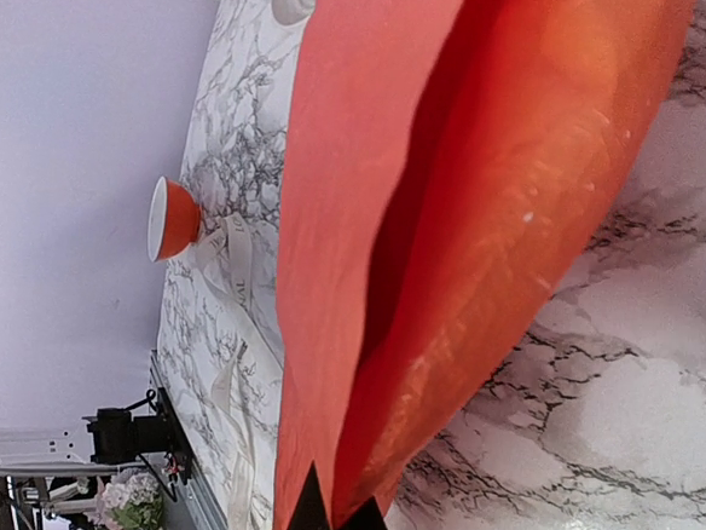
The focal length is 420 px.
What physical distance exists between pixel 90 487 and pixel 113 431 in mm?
959

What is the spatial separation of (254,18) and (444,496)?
1.768 ft

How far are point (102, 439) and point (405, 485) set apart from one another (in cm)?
50.5

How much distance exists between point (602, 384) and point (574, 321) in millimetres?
27

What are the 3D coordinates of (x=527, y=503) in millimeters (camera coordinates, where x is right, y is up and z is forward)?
(77, -103, 151)

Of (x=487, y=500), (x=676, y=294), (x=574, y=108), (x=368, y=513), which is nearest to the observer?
(x=368, y=513)

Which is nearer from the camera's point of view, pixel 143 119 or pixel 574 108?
pixel 574 108

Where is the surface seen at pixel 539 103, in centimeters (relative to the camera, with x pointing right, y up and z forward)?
(5.0, 4.3, 9.8)

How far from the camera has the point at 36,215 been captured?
580 millimetres

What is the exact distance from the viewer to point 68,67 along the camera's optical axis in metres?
0.55

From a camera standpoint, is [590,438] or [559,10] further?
[590,438]

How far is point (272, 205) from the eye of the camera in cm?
36.1

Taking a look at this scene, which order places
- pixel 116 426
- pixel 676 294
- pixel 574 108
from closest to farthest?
pixel 574 108, pixel 676 294, pixel 116 426

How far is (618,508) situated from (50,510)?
1634 mm

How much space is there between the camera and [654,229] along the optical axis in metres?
0.12

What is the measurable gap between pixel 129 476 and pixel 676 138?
95.7 cm

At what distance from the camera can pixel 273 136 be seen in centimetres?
37.1

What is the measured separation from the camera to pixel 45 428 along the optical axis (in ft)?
1.44

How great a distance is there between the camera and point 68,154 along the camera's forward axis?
58.8 centimetres

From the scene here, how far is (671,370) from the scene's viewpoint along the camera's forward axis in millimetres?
114

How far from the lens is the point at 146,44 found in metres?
0.62

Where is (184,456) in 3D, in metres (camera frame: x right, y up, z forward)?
(-0.244, -0.283, 0.534)
